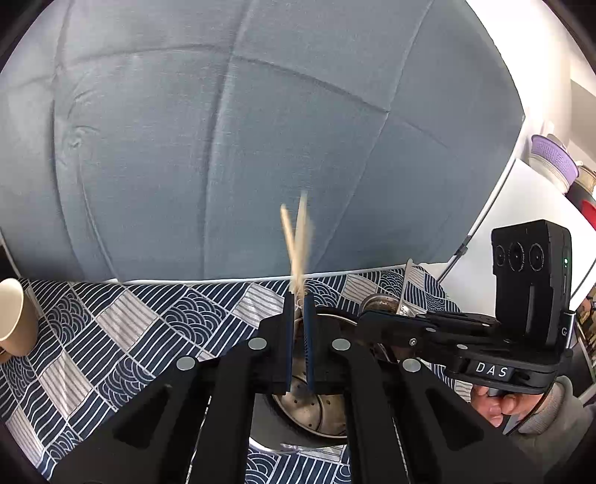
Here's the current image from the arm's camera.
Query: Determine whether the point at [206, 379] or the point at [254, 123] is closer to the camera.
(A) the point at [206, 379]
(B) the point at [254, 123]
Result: (A)
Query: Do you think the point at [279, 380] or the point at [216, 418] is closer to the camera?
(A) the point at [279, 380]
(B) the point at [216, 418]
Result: (B)
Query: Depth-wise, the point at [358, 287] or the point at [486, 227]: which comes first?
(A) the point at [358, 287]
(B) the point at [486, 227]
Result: (A)
